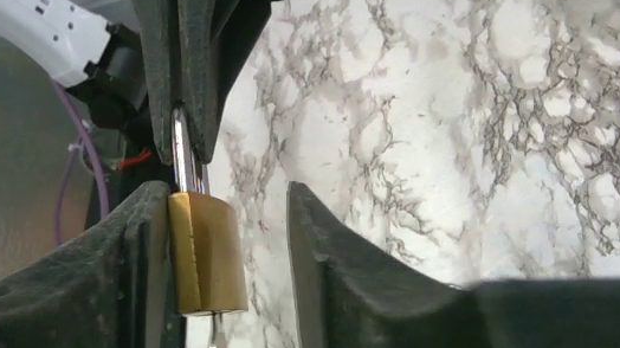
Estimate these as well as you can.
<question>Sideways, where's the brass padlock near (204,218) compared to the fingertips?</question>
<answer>left 0.006 meters</answer>
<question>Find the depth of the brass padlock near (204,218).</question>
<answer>0.139 meters</answer>
